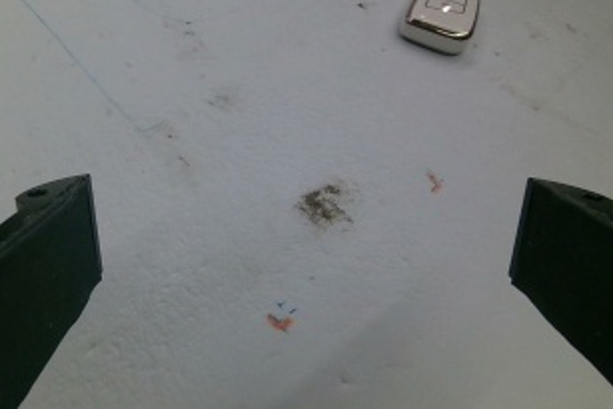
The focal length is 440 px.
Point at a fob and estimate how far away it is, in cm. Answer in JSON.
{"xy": [440, 20], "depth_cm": 25.4}
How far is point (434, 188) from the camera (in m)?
0.199
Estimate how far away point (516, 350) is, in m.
0.159
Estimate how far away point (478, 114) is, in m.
0.233
